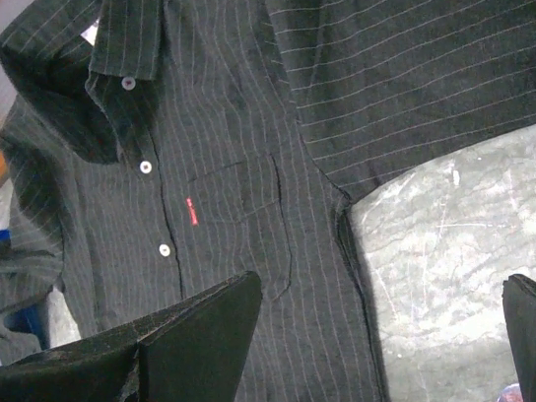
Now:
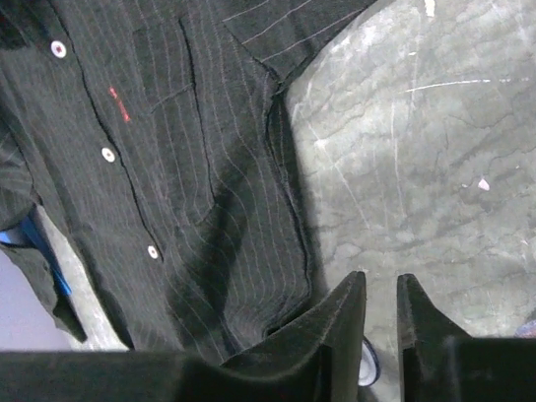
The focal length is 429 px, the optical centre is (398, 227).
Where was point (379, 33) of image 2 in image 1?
[421, 190]
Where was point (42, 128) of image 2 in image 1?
[97, 224]
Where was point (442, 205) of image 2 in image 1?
[456, 302]
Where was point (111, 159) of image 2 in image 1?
[167, 253]
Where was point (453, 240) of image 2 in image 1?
[462, 329]
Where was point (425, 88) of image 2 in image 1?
[449, 225]
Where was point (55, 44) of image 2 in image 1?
[144, 163]
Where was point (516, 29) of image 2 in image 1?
[509, 198]
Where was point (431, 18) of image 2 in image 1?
[456, 186]
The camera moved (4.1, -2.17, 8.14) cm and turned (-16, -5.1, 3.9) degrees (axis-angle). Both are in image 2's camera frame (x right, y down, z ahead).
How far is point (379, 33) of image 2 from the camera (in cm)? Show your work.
In image 1: (421, 190)
Lens distortion: small
Corrected for the turn = (421, 190) rotated by (16, 5.1, -3.9) degrees = (456, 59)
Parallax in x = 456 - 379 = 77 px
Pixels from centre = 456 - 398 = 58 px
Depth = (focal length * move right - pixels from centre * move ahead) / parallax = (429 * 4.1 - 58 * 8.14) / 77 = (1758.9 - 472.12) / 77 = 1286.78 / 77 = 16.7 cm
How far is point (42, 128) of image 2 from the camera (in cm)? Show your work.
In image 1: (97, 224)
Lens distortion: small
Corrected for the turn = (97, 224) rotated by (16, 5.1, -3.9) degrees = (138, 124)
Parallax in x = 138 - 42 = 96 px
Pixels from centre = 138 - 398 = -260 px
Depth = (focal length * move right - pixels from centre * move ahead) / parallax = (429 * 4.1 - (-260) * 8.14) / 96 = (1758.9 - (-2116.4)) / 96 = 3875.3 / 96 = 40.4 cm
